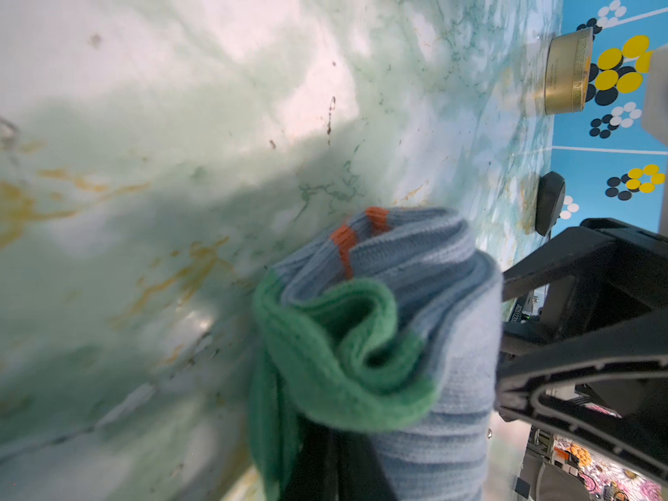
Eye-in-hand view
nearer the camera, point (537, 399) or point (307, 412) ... Point (307, 412)
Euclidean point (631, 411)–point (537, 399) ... 49 mm
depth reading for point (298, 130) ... 83 mm
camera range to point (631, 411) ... 111 mm
